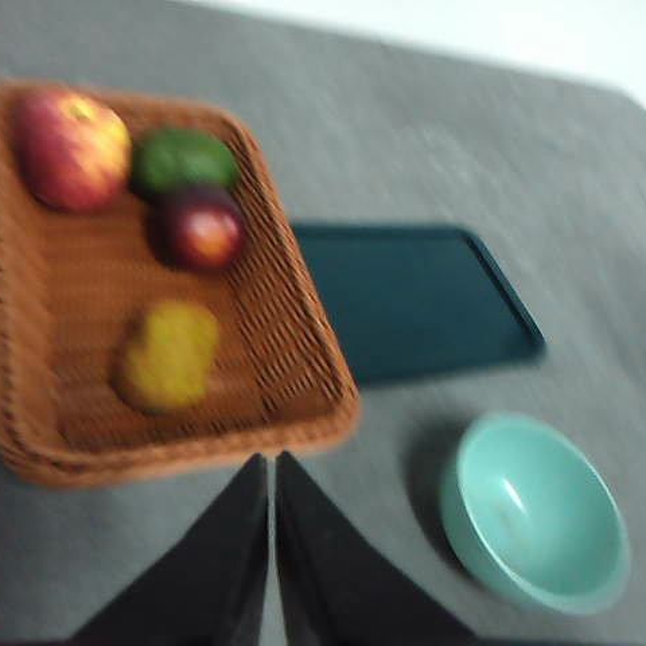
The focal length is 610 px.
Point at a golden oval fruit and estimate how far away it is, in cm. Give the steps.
Pixel: (164, 354)
Edge pixels: (154, 410), (182, 302)
Size in pixels = sqrt((182 - 154)^2 + (410 - 302)^2) = 112 px
True size: about 6.4 cm
Depth = focal length * true size / size in pixels = 610 * 6.4 / 112 = 34.9 cm
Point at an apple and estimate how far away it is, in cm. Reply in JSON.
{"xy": [73, 148], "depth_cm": 38.2}
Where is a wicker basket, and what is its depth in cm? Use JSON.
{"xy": [34, 405], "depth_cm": 30.9}
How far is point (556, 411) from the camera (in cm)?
51.3
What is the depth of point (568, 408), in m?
0.520
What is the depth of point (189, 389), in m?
0.336
